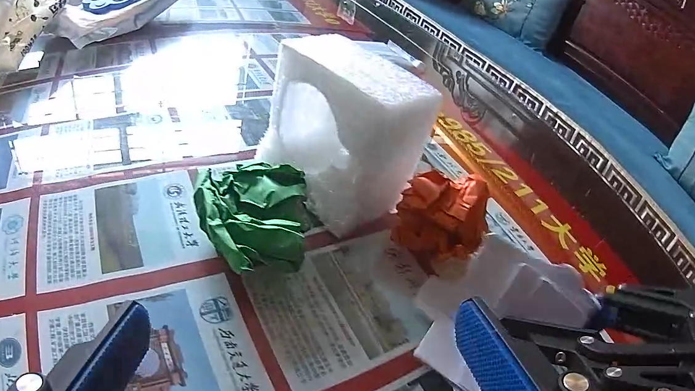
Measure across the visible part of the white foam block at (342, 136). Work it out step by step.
True size ≈ 8.9 cm
Edge pixels: (272, 97), (411, 175)
Size in the image = √((411 - 272)² + (175 - 97)²) = 159 px
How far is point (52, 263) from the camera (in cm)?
16.0
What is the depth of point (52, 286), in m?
0.151
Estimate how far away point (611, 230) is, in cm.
27.2
